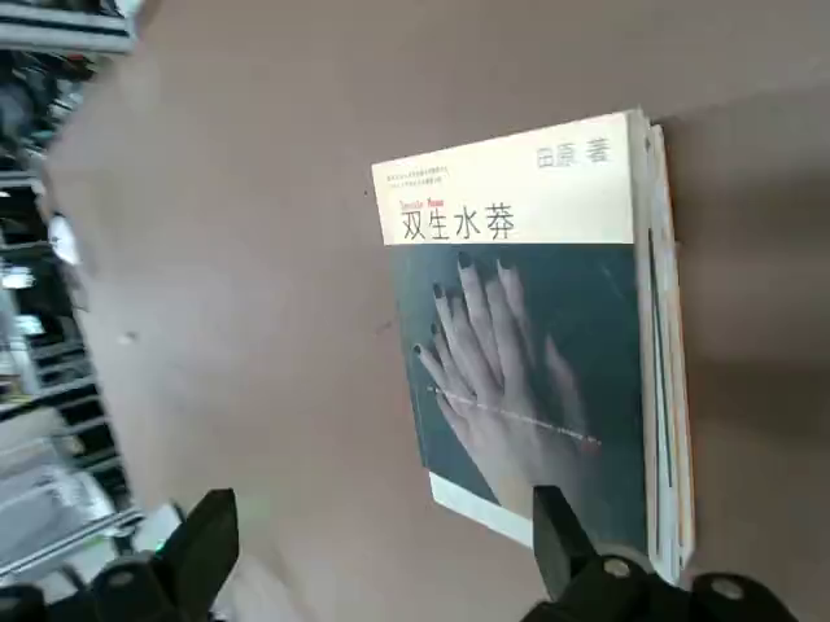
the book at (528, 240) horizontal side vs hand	Right.
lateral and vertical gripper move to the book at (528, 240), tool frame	Right: 0.061 m, up: 0.079 m.
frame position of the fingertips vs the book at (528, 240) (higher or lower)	Lower.
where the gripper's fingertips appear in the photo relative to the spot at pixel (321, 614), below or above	Above.
